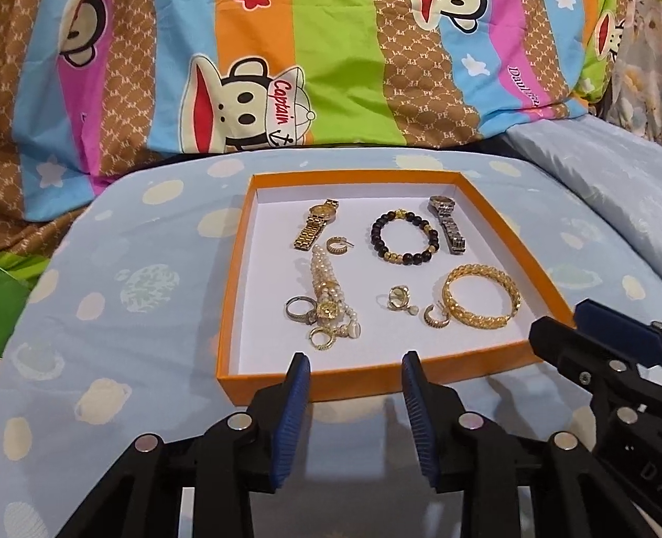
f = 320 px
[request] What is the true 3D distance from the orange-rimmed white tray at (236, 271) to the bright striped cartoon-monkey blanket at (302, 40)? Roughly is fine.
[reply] 44 centimetres
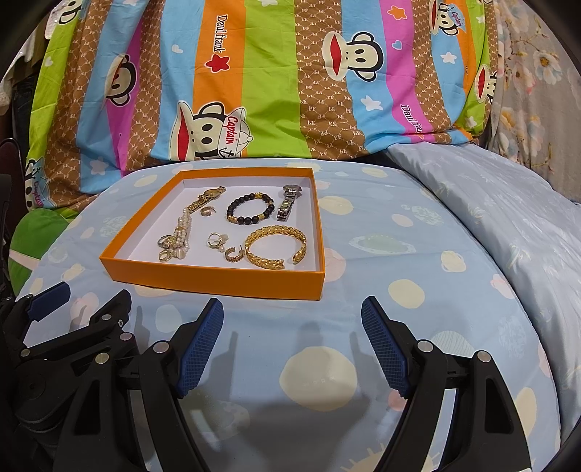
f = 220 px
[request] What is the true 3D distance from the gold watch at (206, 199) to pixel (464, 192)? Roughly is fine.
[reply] 40 centimetres
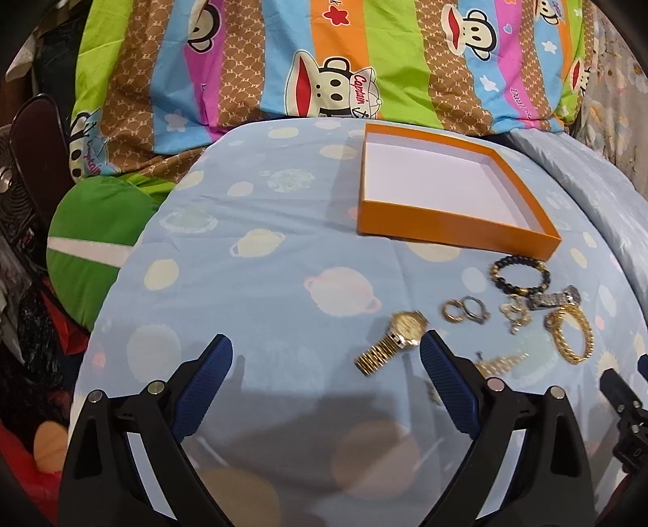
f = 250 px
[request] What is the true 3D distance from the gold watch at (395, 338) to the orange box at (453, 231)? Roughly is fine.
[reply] 11 centimetres
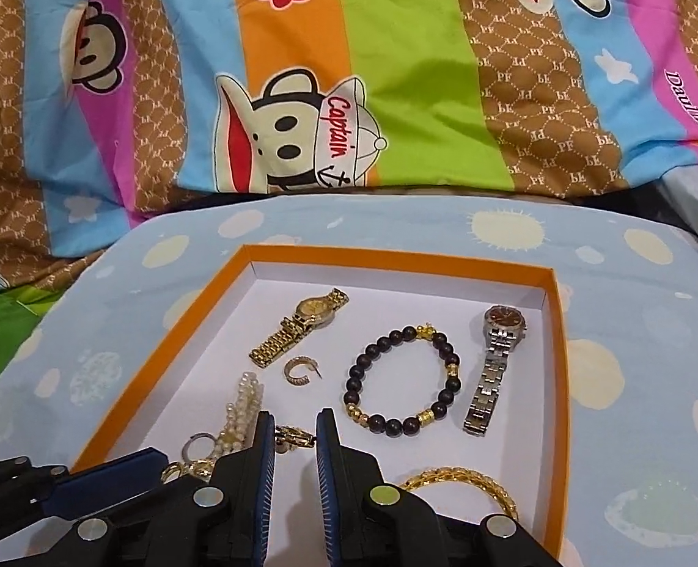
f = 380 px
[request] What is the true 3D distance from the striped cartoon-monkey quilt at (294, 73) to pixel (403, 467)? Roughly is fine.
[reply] 44 centimetres
